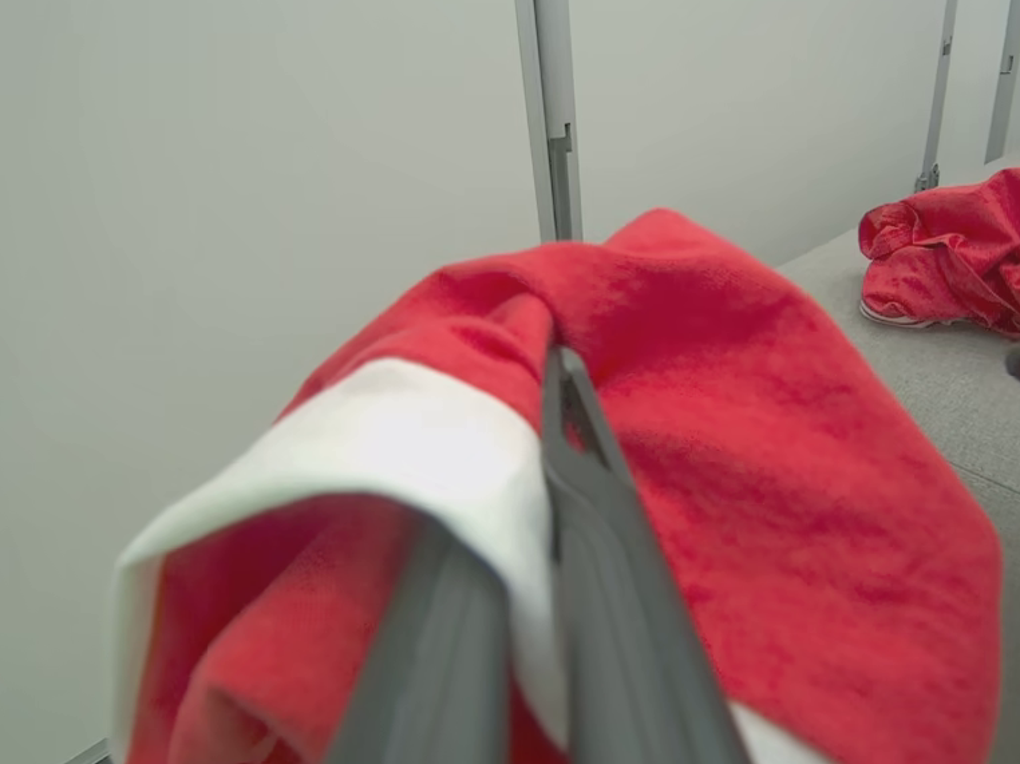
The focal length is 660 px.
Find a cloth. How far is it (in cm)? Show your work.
Position in the image: (993, 241)
Edges: (982, 182), (988, 327)
Size in the image = sqrt((988 - 982)^2 + (327 - 182)^2) = 145 px
Actual size ≈ 11.0 cm
Distance = focal length * actual size / size in the image = 660 * 11.0 / 145 = 50.1 cm
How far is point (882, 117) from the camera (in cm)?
126.9
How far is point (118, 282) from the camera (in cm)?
50.3
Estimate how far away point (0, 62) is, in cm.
42.3
